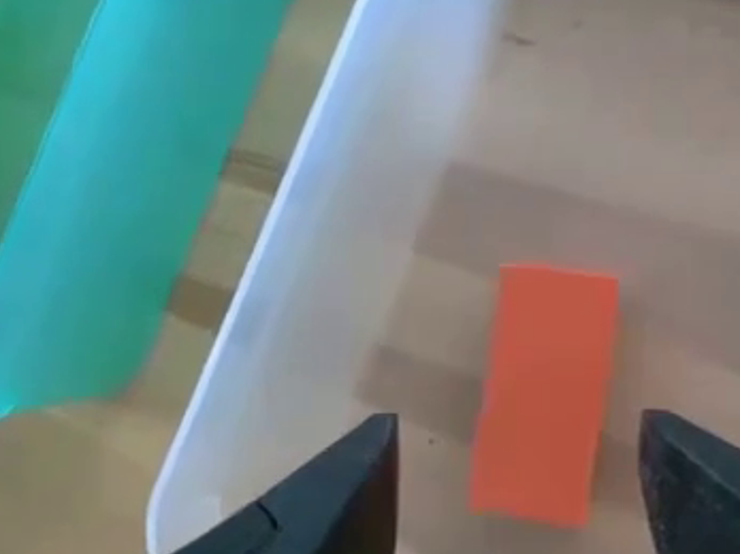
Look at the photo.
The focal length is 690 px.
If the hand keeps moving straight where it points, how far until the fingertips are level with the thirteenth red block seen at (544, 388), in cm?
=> 5.7 cm
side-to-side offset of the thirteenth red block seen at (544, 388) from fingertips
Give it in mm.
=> Right: 10 mm
